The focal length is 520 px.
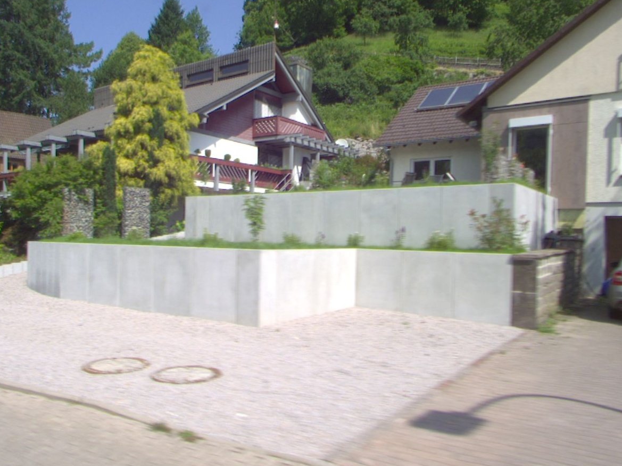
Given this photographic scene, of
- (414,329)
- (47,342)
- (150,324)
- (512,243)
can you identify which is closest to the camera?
(47,342)

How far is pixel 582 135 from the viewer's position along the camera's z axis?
608 inches

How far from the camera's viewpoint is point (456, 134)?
21.0 meters

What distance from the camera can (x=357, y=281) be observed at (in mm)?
10991

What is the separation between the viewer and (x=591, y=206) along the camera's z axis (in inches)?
606

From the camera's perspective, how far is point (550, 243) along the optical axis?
13746 millimetres

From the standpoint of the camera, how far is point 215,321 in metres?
8.59

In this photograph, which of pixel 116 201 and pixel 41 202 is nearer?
pixel 41 202

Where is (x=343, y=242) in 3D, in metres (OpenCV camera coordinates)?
(0.78, 0.22, 13.14)

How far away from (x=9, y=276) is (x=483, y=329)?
11.2m

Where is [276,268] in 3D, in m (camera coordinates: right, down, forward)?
(-0.58, 0.56, 8.48)

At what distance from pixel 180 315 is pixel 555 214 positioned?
36.5ft

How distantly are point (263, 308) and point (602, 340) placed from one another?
17.5 ft

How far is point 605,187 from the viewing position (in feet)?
49.9

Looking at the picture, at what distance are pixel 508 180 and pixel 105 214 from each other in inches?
452

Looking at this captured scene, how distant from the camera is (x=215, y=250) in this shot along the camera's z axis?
8.65m

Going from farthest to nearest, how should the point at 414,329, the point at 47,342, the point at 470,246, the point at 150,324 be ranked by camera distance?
the point at 470,246
the point at 414,329
the point at 150,324
the point at 47,342

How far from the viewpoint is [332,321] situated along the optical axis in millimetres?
9163

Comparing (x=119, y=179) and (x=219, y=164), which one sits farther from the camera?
(x=219, y=164)

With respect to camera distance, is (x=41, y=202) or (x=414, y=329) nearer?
(x=414, y=329)

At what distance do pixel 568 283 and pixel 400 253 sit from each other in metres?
4.73

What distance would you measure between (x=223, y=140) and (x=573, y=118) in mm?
15077

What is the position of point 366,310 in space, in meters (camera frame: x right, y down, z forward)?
(1.10, 1.51, 10.73)
